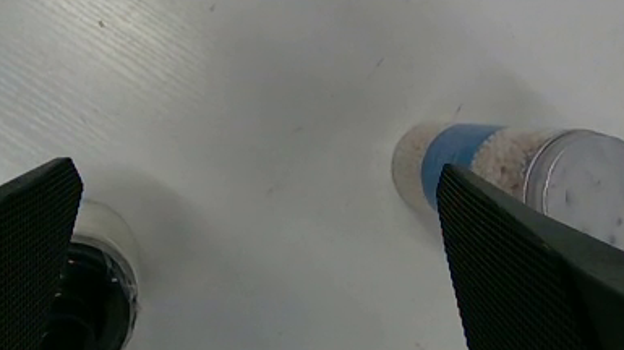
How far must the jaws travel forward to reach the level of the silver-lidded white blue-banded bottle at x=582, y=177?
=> 6.4 cm
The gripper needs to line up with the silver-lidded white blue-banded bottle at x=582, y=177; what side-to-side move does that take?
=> right 13.3 cm
